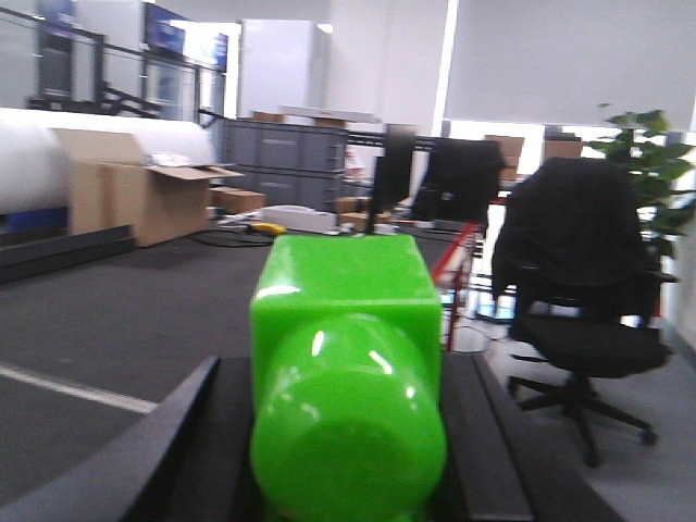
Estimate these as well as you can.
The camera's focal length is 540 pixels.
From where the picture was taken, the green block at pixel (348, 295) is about 94 millimeters away.
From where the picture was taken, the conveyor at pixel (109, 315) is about 1067 millimeters away.
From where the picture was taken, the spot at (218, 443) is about 92 millimeters away.
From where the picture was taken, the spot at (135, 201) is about 1650 millimeters away.
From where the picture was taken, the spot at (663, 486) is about 1905 millimeters away.
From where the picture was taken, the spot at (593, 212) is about 2351 millimeters away.
